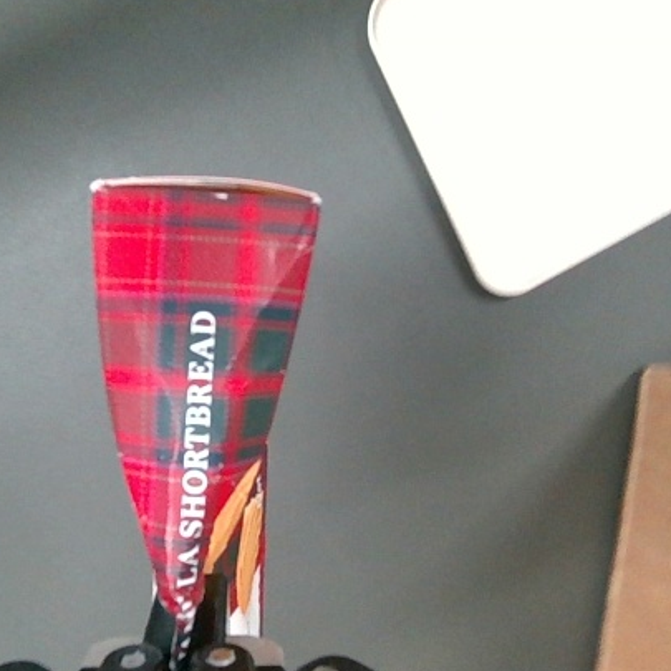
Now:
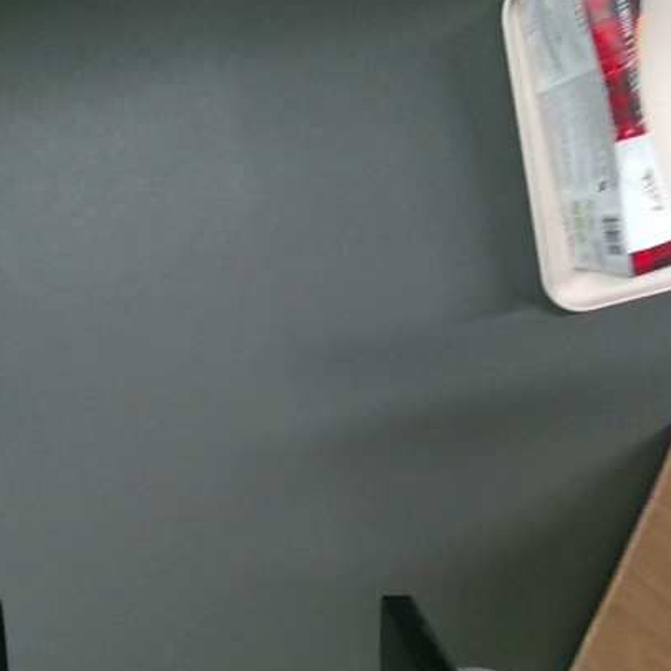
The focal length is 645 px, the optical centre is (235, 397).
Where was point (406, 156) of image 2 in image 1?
[315, 193]
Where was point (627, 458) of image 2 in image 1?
[601, 414]
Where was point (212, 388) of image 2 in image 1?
hidden
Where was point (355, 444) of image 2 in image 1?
[343, 471]
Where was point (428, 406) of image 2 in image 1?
[401, 418]
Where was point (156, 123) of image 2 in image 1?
[70, 225]
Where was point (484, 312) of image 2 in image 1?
[429, 316]
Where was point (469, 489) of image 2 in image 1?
[462, 483]
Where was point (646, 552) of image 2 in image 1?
[644, 499]
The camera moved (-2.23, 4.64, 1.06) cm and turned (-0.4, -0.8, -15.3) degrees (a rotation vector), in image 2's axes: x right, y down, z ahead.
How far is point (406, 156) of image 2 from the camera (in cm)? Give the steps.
Match in image 1: (315, 193)
Lens distortion: small
Without the rotation = (315, 193) rotated by (0.4, 0.8, 15.3) degrees = (376, 217)
Disparity in y = 217 - 156 = 61 px
Pixels from centre = 217 - 397 = -180 px
Depth = (focal length * move down - pixels from centre * move ahead) / disparity = (645 * 4.64 - (-180) * 1.06) / 61 = (2992.8 - (-190.8)) / 61 = 3183.6 / 61 = 52.2 cm
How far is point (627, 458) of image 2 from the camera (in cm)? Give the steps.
Match in image 1: (601, 414)
Lens distortion: small
Without the rotation = (601, 414) rotated by (0.4, 0.8, 15.3) degrees = (596, 508)
Disparity in y = 508 - 458 = 50 px
Pixels from centre = 508 - 397 = 111 px
Depth = (focal length * move down - pixels from centre * move ahead) / disparity = (645 * 4.64 - 111 * 1.06) / 50 = (2992.8 - 117.66) / 50 = 2875.14 / 50 = 57.5 cm
